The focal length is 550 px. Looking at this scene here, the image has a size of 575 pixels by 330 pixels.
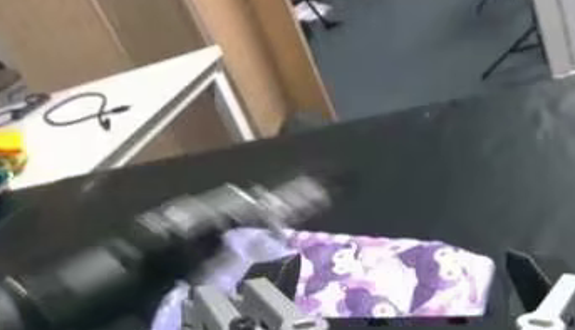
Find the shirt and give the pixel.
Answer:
(384, 273)

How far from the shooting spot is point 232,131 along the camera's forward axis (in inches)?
59.23

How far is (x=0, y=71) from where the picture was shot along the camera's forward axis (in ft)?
12.043

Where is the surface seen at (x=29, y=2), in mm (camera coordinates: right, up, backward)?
(-1075, 690, -2487)

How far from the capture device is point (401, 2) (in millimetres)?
4077

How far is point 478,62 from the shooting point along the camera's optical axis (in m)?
2.647

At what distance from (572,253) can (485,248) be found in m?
0.068

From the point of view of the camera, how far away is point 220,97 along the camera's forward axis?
145.8 cm

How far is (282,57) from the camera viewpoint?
2.579 m

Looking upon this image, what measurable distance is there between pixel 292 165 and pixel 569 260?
37.3cm

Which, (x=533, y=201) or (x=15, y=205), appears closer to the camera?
(x=533, y=201)

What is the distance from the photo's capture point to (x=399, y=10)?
3932mm

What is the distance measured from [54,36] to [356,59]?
5.540 feet

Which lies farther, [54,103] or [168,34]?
[168,34]

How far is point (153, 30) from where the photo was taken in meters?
2.344

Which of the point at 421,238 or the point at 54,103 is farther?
the point at 54,103

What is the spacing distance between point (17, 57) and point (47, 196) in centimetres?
195.4

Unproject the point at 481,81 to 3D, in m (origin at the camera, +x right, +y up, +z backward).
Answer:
(0.914, 0.393, -2.475)
